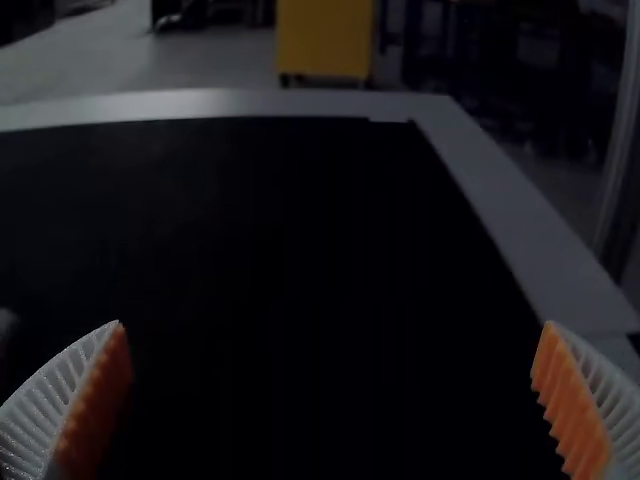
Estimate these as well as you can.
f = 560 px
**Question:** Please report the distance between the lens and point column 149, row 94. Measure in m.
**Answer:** 1.057 metres

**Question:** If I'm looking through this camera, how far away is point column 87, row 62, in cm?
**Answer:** 453.5 centimetres

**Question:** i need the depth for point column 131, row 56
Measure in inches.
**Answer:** 182.9 inches

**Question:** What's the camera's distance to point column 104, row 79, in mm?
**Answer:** 3869 millimetres

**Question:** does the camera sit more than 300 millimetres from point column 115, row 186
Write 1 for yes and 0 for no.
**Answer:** 1

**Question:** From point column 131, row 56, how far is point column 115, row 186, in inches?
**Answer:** 184.1 inches

